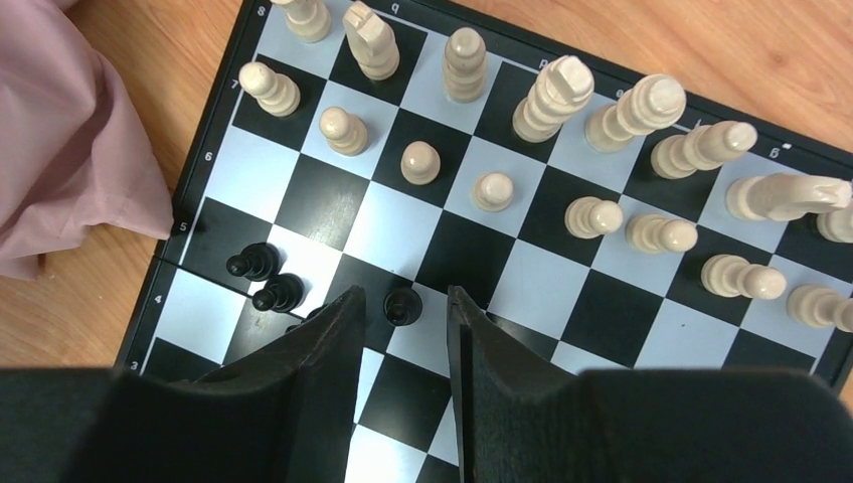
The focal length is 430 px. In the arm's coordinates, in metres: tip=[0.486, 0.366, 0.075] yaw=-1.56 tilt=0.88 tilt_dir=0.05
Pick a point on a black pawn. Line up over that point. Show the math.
Black pawn: at (403, 306)
Where the gripper would land: (410, 289)
Gap right in the image ≈ -0.002 m
Gap up in the image ≈ -0.006 m
Image right, in the arm's axes = (cos(yaw), sin(yaw)) = (cos(-1.56), sin(-1.56)) = (0.011, -1.000)
Image up, in the arm's axes = (-sin(yaw), cos(yaw)) = (1.000, 0.011)
Move = gap right · image right + gap up · image up = -0.002 · (0.011, -1.000) + (-0.006) · (1.000, 0.011) = (-0.006, 0.002) m
New position = tip + move = (0.486, 0.366) + (-0.006, 0.002) = (0.480, 0.368) m
Length of the move = √((-0.006)² + 0.002²) = 0.006 m
Already lined up (within 0.02 m)? 0.006 < 0.02, so yes
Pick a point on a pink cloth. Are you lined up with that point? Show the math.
Pink cloth: at (69, 140)
Where the gripper would land: (410, 289)
Gap right in the image ≈ -0.135 m
Gap up in the image ≈ 0.059 m
Image right, in the arm's axes = (cos(yaw), sin(yaw)) = (cos(-1.56), sin(-1.56)) = (0.011, -1.000)
Image up, in the arm's axes = (-sin(yaw), cos(yaw)) = (1.000, 0.011)
Move = gap right · image right + gap up · image up = -0.135 · (0.011, -1.000) + 0.059 · (1.000, 0.011) = (0.058, 0.136) m
New position = tip + move = (0.486, 0.366) + (0.058, 0.136) = (0.544, 0.502) m
Length of the move = √(0.058² + 0.136²) = 0.148 m
Lined up (within 0.02 m)? 0.148 ≥ 0.02, so no
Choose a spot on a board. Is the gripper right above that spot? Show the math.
Board: at (606, 306)
Where the gripper would land: (410, 289)
Gap right in the image ≈ 0.078 m
Gap up in the image ≈ -0.007 m
Image right, in the arm's axes = (cos(yaw), sin(yaw)) = (cos(-1.56), sin(-1.56)) = (0.011, -1.000)
Image up, in the arm's axes = (-sin(yaw), cos(yaw)) = (1.000, 0.011)
Move = gap right · image right + gap up · image up = 0.078 · (0.011, -1.000) + (-0.007) · (1.000, 0.011) = (-0.006, -0.078) m
New position = tip + move = (0.486, 0.366) + (-0.006, -0.078) = (0.480, 0.288) m
Length of the move = √((-0.006)² + (-0.078)²) = 0.078 m
Lined up (within 0.02 m)? 0.078 ≥ 0.02, so no
